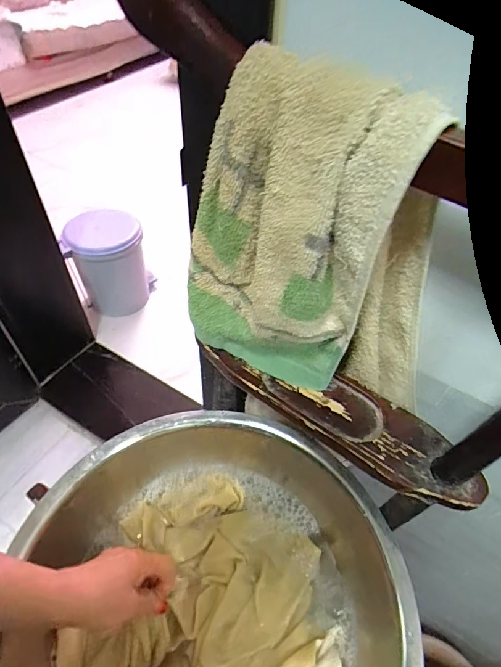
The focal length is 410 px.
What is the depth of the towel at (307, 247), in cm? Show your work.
Opposite edges: (353, 69), (292, 386)
Actual span ≈ 24.2 cm
Apparent span = √((353 - 292)² + (386 - 69)²) = 323 px
Distance from the camera = focal length × actual span / apparent span = 410 × 24.2 / 323 = 30.7 cm
